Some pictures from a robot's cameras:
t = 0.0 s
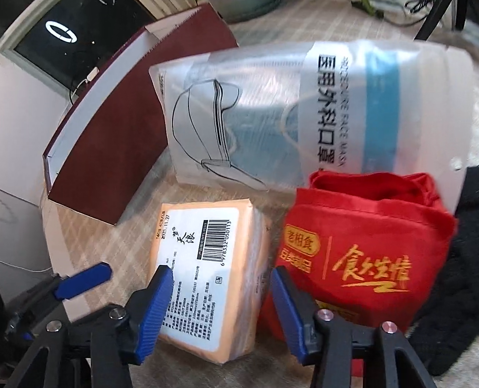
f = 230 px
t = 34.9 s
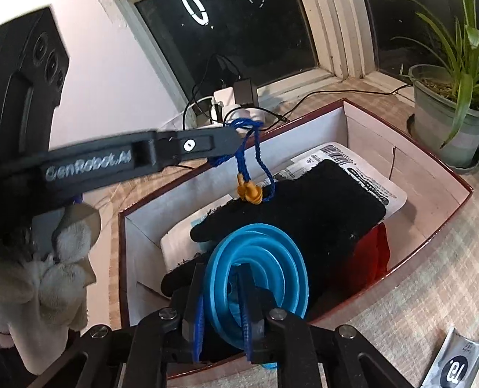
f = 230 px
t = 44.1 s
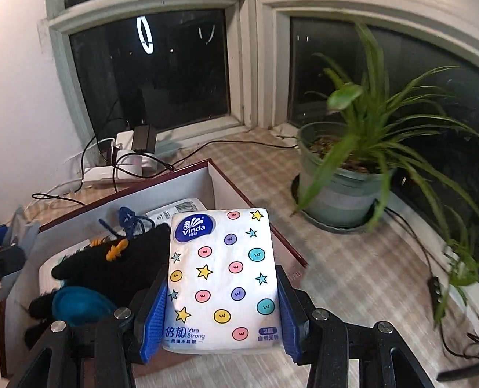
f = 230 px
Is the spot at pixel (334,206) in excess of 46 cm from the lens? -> nope
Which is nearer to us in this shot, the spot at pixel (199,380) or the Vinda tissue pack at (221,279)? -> the Vinda tissue pack at (221,279)
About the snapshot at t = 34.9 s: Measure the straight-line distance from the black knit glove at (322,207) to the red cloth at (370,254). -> approx. 6.5 cm
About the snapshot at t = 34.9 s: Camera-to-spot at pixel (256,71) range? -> approx. 47.6 cm
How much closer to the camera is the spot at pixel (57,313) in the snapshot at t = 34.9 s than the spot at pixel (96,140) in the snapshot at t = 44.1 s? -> 32.1 cm
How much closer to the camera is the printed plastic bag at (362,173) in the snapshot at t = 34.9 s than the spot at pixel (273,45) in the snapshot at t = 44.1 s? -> 22.3 cm
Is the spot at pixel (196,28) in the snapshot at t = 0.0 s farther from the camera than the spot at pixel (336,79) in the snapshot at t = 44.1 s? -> nope
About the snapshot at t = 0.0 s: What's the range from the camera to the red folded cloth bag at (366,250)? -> approx. 9.1 cm
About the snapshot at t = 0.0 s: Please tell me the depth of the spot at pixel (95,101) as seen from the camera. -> approx. 31.5 cm
